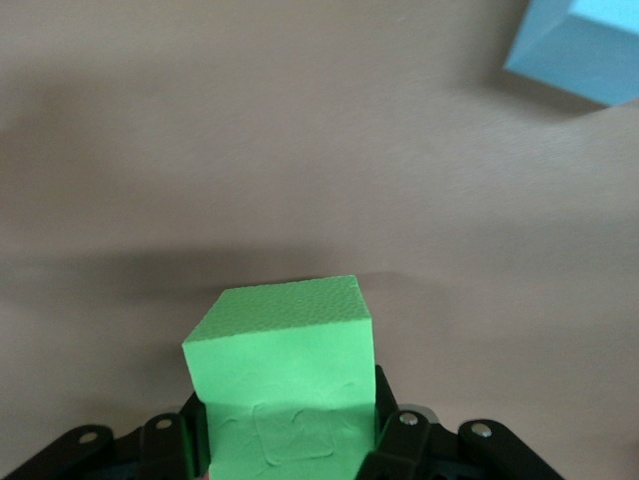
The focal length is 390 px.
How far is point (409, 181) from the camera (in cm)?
20.7
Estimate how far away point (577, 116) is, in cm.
19.9
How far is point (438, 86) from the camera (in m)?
0.202
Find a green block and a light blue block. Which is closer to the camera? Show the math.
Green block: at (281, 357), depth ≈ 11.8 cm
Light blue block: at (575, 45), depth ≈ 16.1 cm
Comparison: 11.8 < 16.1
Closer: green block
